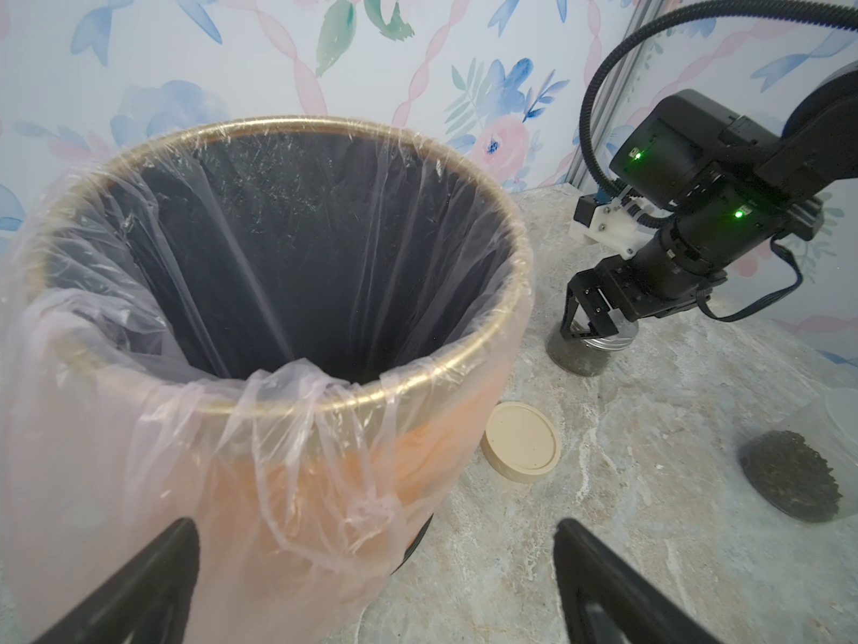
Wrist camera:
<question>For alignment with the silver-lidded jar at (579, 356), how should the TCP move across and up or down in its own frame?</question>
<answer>23.8 centimeters right / 13.7 centimeters down.</answer>
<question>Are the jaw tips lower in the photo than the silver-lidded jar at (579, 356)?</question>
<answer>Yes.</answer>
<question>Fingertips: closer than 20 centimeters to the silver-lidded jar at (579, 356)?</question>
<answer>No.</answer>
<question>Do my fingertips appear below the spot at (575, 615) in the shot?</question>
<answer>No.</answer>
